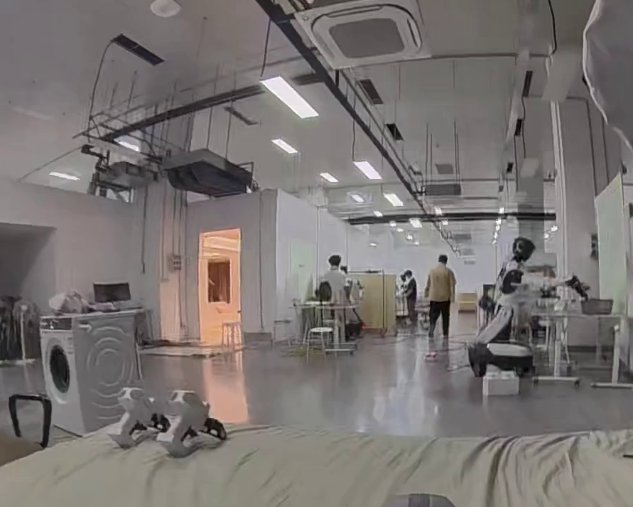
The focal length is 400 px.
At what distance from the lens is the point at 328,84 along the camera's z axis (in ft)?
16.858

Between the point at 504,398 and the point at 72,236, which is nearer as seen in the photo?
the point at 504,398

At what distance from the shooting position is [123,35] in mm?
5952

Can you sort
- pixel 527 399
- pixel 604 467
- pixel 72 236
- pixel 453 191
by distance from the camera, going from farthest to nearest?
1. pixel 453 191
2. pixel 72 236
3. pixel 527 399
4. pixel 604 467

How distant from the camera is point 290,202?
805.7 centimetres

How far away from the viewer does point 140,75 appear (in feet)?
23.334

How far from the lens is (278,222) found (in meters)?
7.699

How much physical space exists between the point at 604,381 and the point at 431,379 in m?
1.898

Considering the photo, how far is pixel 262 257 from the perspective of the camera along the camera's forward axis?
25.457 ft

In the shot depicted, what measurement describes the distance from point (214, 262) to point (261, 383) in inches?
172.44

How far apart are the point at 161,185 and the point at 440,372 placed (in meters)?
6.501

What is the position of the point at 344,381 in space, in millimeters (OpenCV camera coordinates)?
(285, 1387, 4263)

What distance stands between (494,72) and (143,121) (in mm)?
6041

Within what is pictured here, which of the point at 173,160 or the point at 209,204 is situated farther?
the point at 209,204

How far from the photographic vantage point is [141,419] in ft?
4.026

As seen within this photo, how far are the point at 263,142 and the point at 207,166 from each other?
5.888 ft

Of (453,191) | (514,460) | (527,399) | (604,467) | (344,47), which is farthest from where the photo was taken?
(453,191)

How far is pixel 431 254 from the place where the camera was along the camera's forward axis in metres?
7.529

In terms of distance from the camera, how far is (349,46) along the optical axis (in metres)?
3.669

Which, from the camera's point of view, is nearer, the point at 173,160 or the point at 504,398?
the point at 504,398

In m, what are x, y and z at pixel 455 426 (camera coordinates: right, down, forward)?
(0.948, 1.207, 2.529)

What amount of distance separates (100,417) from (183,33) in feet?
19.540

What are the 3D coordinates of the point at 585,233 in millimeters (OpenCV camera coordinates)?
(3978, -456, 5170)
